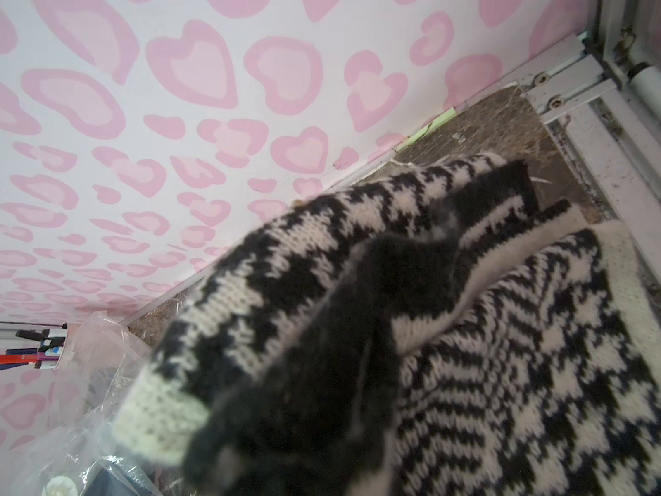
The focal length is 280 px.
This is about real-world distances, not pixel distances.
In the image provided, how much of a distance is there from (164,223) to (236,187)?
5.67 inches

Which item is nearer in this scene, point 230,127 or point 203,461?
point 203,461

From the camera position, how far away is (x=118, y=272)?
0.553 meters

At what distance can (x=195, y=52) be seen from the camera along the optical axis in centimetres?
23.6

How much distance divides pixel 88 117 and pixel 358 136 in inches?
10.89

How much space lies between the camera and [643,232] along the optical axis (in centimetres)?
18.5

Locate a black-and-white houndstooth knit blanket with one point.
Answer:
(500, 365)

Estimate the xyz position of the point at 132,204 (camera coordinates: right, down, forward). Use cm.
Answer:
(-27.4, -5.6, 39.0)

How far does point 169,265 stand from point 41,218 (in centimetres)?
18.8

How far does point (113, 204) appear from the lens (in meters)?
0.388

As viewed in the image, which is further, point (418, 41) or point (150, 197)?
point (150, 197)

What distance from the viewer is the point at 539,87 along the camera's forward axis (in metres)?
0.253

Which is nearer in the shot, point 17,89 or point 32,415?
point 17,89

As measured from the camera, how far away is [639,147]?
20.1 cm

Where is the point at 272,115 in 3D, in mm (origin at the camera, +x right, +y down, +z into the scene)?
(-61, -130, 293)

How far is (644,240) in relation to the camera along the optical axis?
0.601ft

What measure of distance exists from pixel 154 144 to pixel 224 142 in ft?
0.248

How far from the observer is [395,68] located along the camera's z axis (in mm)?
262
